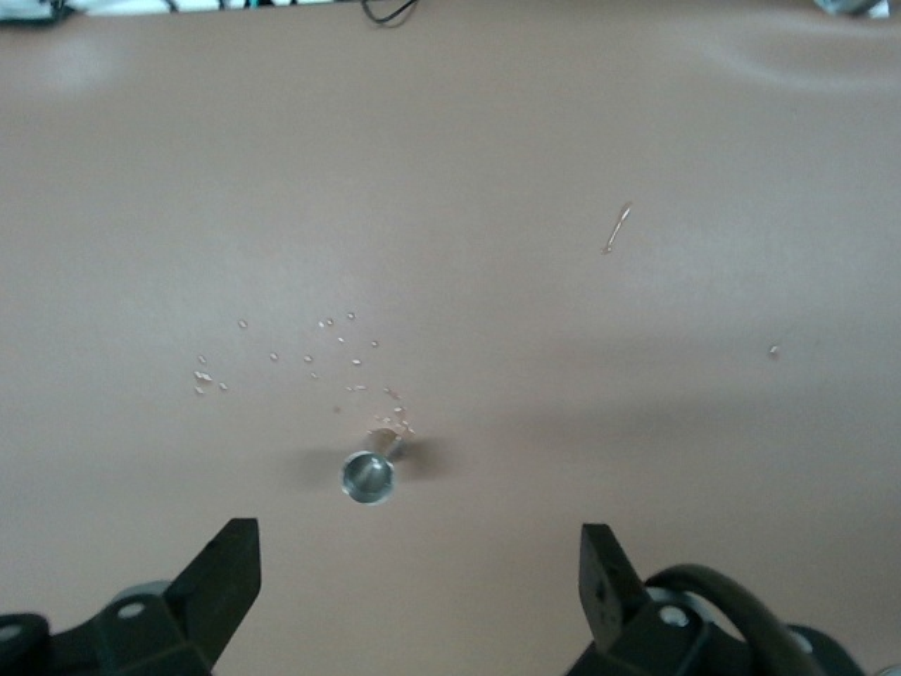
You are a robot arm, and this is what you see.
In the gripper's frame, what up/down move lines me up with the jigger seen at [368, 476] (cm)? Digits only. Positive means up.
-9.1
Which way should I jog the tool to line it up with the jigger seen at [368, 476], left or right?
left
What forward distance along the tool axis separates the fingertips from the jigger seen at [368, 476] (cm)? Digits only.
33.6
